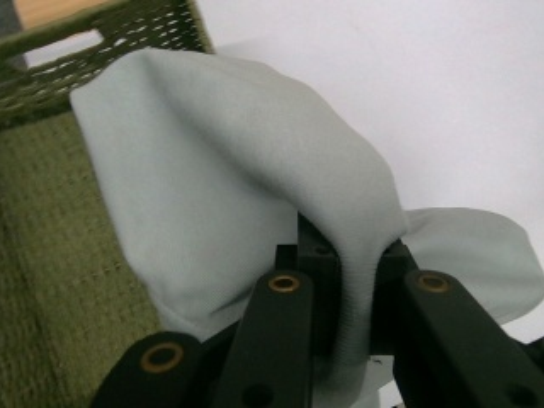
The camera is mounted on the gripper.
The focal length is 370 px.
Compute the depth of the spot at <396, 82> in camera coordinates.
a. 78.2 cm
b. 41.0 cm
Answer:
b
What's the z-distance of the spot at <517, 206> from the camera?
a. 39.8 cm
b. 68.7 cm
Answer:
a
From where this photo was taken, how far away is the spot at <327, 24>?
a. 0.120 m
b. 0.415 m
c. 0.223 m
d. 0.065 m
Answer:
b
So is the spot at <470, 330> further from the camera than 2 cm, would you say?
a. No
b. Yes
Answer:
b
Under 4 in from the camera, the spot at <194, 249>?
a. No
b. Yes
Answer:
a
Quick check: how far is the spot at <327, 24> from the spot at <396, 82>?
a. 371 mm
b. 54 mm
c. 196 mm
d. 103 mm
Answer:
d
